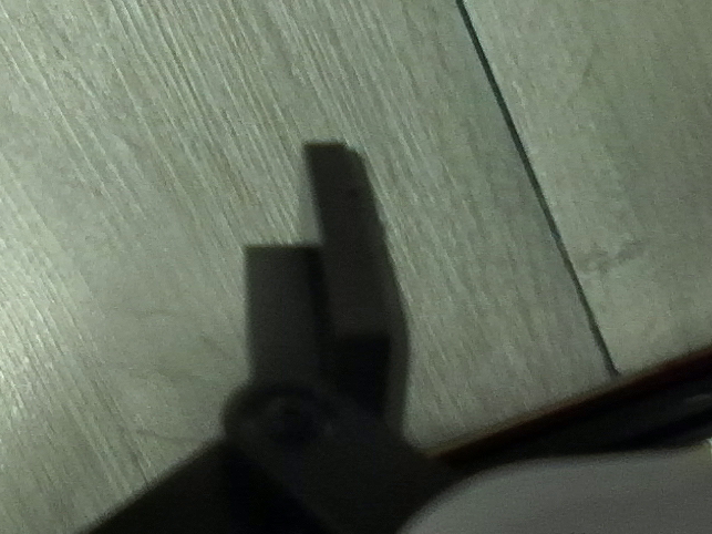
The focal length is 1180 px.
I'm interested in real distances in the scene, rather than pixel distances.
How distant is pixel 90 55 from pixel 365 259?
11.25 inches

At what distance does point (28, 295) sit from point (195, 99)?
0.098m

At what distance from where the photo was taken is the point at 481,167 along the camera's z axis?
0.411 m

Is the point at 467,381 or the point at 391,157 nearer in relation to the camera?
the point at 391,157

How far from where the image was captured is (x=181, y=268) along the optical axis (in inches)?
16.67

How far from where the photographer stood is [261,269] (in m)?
0.136

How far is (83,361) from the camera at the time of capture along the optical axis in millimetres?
438

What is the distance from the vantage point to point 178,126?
400mm

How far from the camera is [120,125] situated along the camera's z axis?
398 mm

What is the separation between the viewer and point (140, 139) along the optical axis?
0.401 meters

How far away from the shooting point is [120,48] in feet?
1.267

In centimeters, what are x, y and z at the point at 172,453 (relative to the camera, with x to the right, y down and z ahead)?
(-7.1, 7.1, 45.8)

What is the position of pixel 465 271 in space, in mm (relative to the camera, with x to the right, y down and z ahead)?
(37, 1, 428)

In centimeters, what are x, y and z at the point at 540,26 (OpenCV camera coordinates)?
(5.9, -7.8, 39.0)

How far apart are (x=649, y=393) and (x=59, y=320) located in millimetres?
216

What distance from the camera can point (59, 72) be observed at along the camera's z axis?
389 mm

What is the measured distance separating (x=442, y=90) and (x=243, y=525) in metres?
0.306

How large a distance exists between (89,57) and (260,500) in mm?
305

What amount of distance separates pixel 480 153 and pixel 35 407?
191mm
